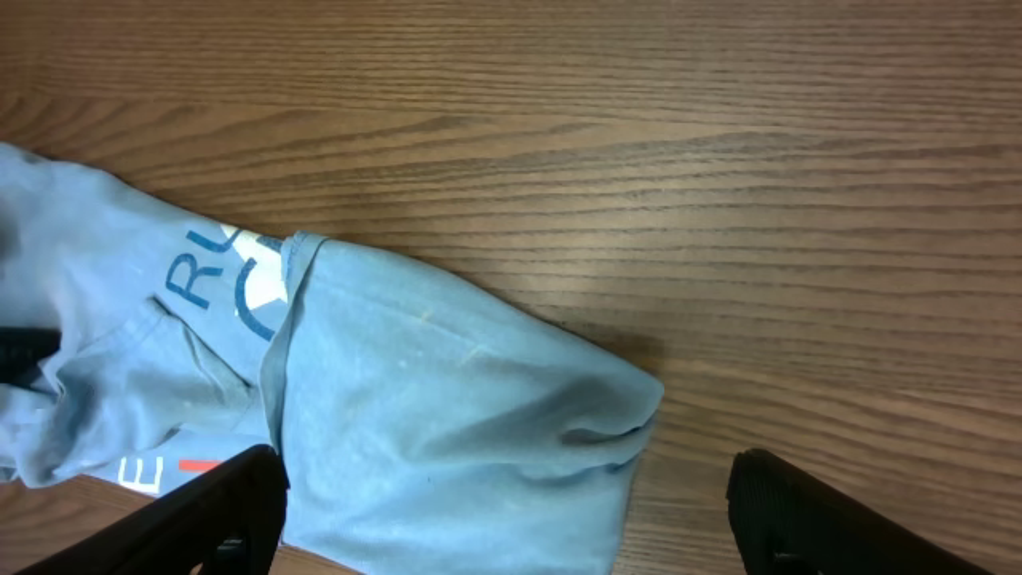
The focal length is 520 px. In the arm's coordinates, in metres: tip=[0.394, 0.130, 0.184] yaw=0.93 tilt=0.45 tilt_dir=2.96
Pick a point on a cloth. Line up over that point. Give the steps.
Cloth: pixel (455, 425)
Where the gripper would land: (578, 344)
Gap right in the image ≈ -0.062 m
Gap up in the image ≈ -0.042 m
Image right, in the arm's axes = (cos(yaw), sin(yaw)) = (cos(0.93), sin(0.93)) = (0.598, 0.802)
Image up, in the arm's axes = (-sin(yaw), cos(yaw)) = (-0.802, 0.598)
Move = gap right × image right + gap up × image up = -0.062 × (0.598, 0.802) + (-0.042) × (-0.802, 0.598) = (-0.003, -0.075) m
New position = tip + move = (0.394, 0.130) + (-0.003, -0.075) = (0.391, 0.055) m
Distance to move = √((-0.003)² + (-0.075)²) = 0.075 m
Lined up already (within 0.02 m)? 0.075 ≥ 0.02, so no
